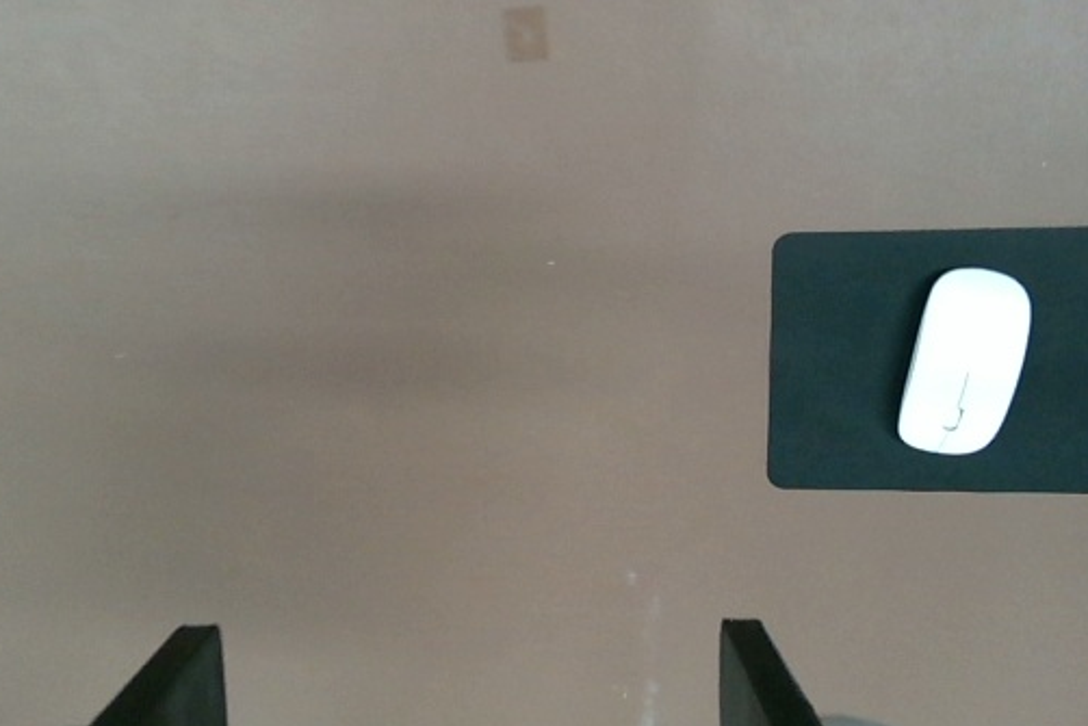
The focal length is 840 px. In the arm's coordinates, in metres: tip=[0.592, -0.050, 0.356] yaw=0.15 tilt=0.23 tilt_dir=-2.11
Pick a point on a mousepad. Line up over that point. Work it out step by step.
Mousepad: at (848, 289)
Going straight down, the gripper lands at: (600, 263)
Gap right in the picture ≈ 0.146 m
Gap up in the picture ≈ -0.014 m
Picture right, in the arm's axes = (cos(yaw), sin(yaw)) = (cos(0.15), sin(0.15)) = (0.989, 0.149)
Picture up, in the arm's axes = (-sin(yaw), cos(yaw)) = (-0.149, 0.989)
Move = gap right × picture right + gap up × picture up = 0.146 × (0.989, 0.149) + (-0.014) × (-0.149, 0.989) = (0.146, 0.008) m
New position = tip + move = (0.592, -0.050) + (0.146, 0.008) = (0.738, -0.042) m
Length of the move = √(0.146² + 0.008²) = 0.146 m
Lined up before the move (within 0.02 m)? 0.146 ≥ 0.02, so no
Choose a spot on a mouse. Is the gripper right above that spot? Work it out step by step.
Mouse: at (978, 319)
Going straight down, the gripper lands at: (600, 263)
Gap right in the picture ≈ 0.214 m
Gap up in the picture ≈ -0.027 m
Picture right, in the arm's axes = (cos(yaw), sin(yaw)) = (cos(0.15), sin(0.15)) = (0.989, 0.149)
Picture up, in the arm's axes = (-sin(yaw), cos(yaw)) = (-0.149, 0.989)
Move = gap right × picture right + gap up × picture up = 0.214 × (0.989, 0.149) + (-0.027) × (-0.149, 0.989) = (0.216, 0.005) m
New position = tip + move = (0.592, -0.050) + (0.216, 0.005) = (0.808, -0.045) m
Length of the move = √(0.216² + 0.005²) = 0.216 m
Lined up (within 0.02 m)? 0.216 ≥ 0.02, so no
